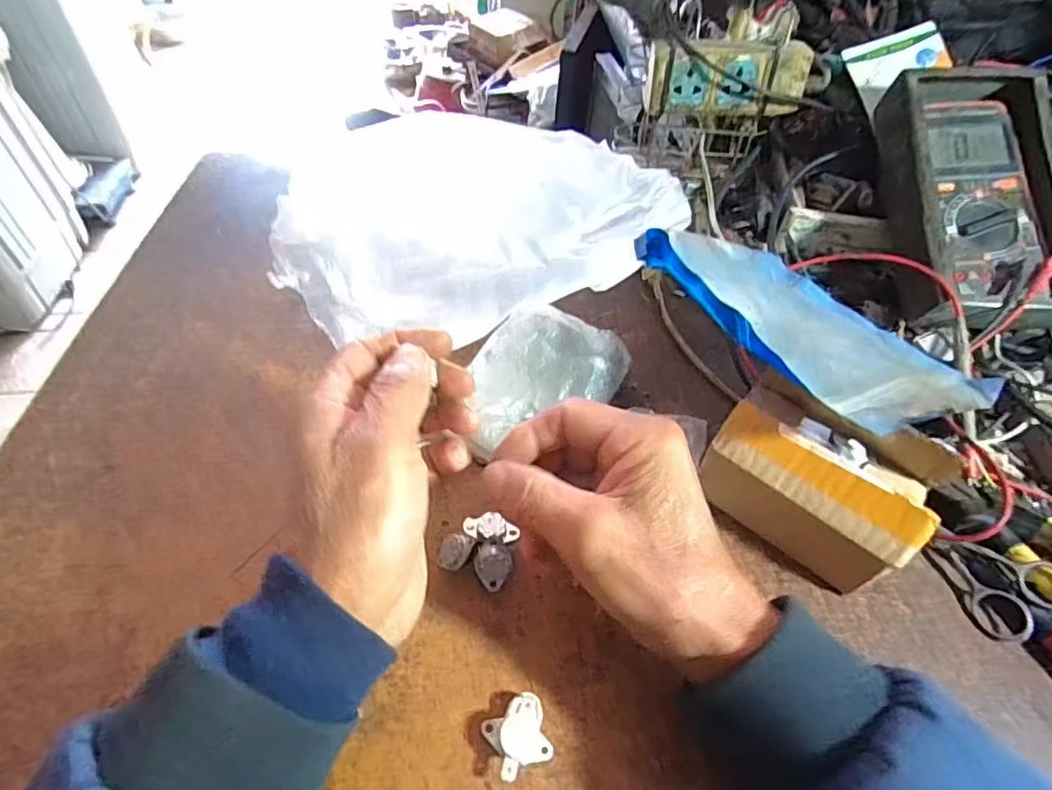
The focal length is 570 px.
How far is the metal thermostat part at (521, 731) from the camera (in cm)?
26.0
